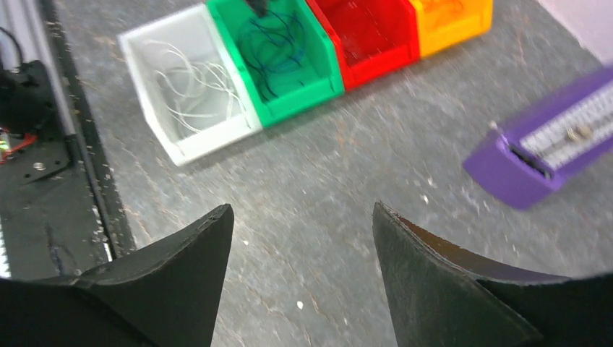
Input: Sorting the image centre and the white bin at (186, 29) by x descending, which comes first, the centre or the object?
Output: the centre
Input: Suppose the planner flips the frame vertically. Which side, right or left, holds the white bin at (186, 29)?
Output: left
